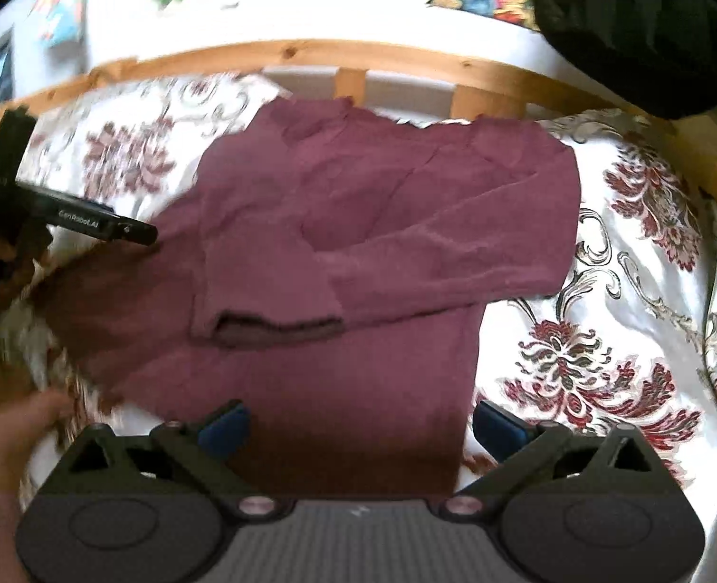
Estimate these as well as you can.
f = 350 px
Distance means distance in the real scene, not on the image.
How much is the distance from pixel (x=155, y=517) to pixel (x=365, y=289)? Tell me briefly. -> About 23.4 cm, straight-line.
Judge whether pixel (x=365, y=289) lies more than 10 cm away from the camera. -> Yes.
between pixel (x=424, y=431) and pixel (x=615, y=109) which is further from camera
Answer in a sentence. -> Pixel (x=615, y=109) is the more distant one.
